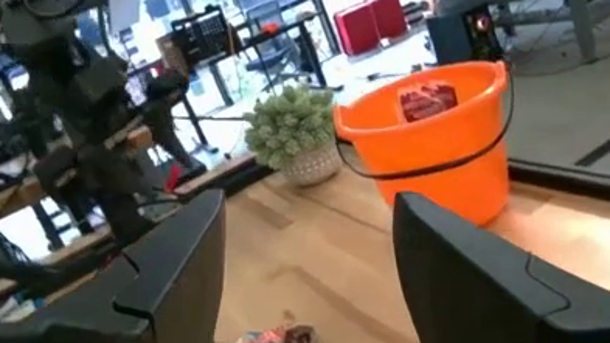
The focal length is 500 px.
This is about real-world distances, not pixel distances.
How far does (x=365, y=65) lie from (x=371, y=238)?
14.093ft

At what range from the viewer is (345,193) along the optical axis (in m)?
0.68

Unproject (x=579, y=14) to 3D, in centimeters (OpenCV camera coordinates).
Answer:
(168.7, -96.8, 313.3)

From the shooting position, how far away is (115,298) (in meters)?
0.06

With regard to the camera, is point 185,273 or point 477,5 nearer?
point 185,273

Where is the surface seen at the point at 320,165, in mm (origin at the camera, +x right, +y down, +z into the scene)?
(20, -10, 720)

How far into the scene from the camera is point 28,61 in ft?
1.54

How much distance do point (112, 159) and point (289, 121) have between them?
264 millimetres

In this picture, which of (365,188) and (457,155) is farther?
(365,188)

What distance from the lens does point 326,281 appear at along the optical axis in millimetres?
510

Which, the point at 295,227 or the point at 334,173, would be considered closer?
the point at 295,227

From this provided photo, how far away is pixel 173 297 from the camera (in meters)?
0.06

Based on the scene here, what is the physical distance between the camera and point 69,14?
0.47 meters

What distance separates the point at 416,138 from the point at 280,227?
0.900ft

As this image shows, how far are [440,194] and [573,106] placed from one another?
8.700 ft

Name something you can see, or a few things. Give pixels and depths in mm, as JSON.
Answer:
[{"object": "red candy", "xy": [427, 101], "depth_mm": 567}]

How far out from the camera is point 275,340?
1.401 ft

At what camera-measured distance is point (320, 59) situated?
478.8cm
